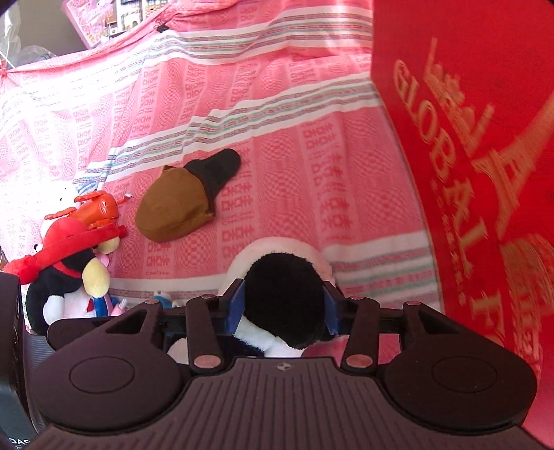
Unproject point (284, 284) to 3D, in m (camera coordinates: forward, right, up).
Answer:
(0.128, 0.000, -0.030)

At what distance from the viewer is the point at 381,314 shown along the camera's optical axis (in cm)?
8.9

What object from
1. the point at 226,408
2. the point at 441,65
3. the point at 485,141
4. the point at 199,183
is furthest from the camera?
the point at 199,183

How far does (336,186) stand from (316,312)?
0.16m

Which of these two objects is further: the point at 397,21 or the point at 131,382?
the point at 397,21

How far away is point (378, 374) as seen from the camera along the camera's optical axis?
53 mm

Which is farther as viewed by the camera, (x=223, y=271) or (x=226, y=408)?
(x=223, y=271)

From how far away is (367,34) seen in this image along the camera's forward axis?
1.119ft

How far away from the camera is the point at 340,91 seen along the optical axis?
31.8 centimetres

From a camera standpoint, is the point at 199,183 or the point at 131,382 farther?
the point at 199,183

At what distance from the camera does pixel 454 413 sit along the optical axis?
0.03m

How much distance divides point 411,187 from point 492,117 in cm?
14.6

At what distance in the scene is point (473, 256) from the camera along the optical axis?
0.438 feet

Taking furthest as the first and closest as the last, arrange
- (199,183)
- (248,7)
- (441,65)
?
(248,7) → (199,183) → (441,65)

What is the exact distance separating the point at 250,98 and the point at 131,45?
34.2cm

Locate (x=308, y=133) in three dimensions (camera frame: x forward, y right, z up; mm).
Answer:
(303, 29, 110)

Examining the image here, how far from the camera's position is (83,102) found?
15.04 inches

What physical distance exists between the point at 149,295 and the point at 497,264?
329mm

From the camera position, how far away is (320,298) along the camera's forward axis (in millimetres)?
124

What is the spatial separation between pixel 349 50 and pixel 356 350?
0.46 metres

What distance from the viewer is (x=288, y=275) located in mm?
130

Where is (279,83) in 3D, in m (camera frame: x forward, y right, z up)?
(0.366, -0.007, 0.220)

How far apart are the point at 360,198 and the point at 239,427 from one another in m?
0.23
